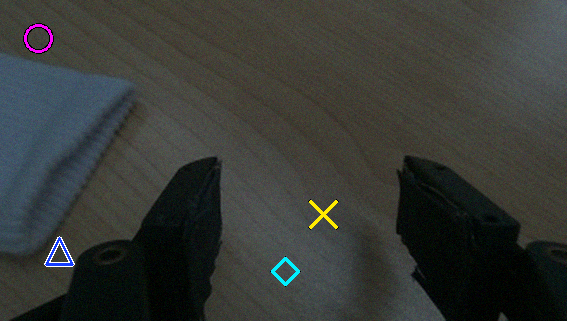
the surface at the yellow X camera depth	5 in
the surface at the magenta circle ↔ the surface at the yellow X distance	6 in
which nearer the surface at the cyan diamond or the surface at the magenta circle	the surface at the cyan diamond
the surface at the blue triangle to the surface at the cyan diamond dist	3 in
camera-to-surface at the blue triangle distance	5 in
